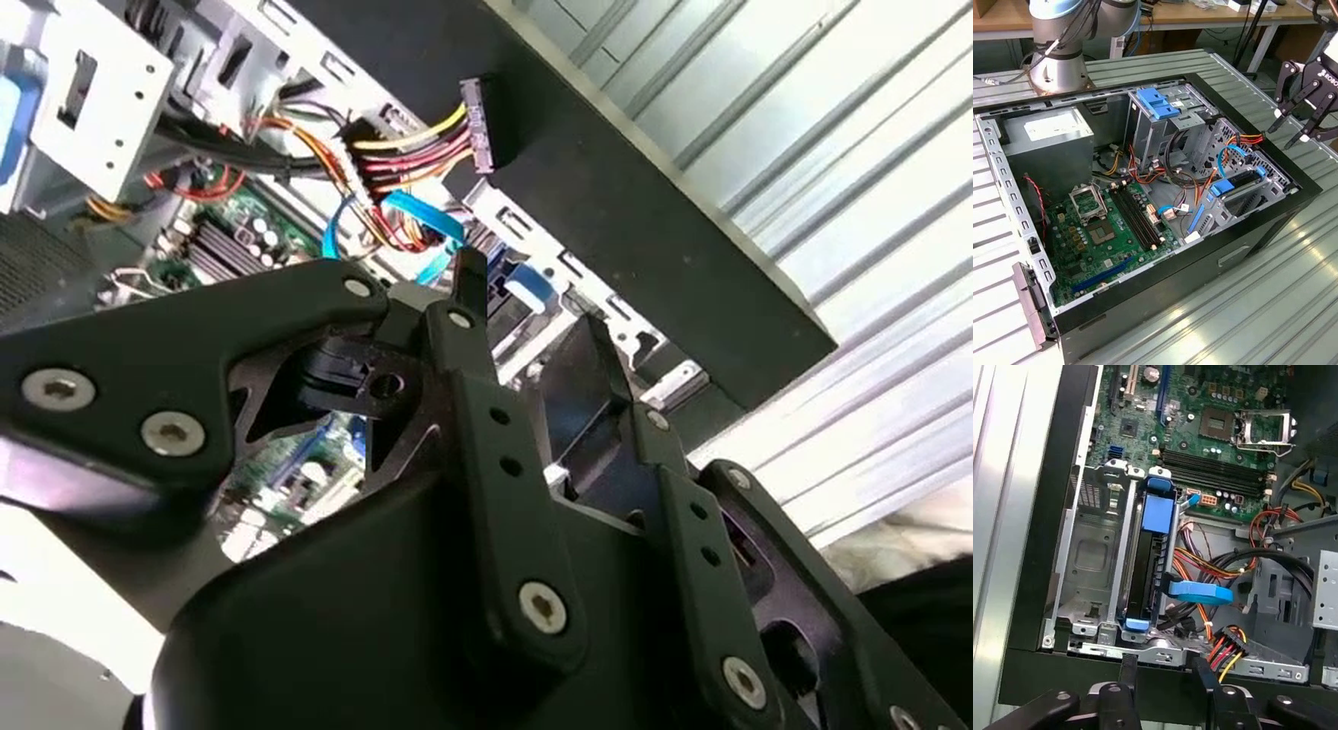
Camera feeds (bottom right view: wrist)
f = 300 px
**How far does the camera sit from the surface at (1201,408)?**
39.5 centimetres

**How far does the camera sit from the surface at (1136,567)?**
22.5 centimetres

**How far does the camera sit from the drive cage at (1091,562)?**
37.0 centimetres

**How far does the camera sit from the disk at (1148,562)?**
22.7 centimetres

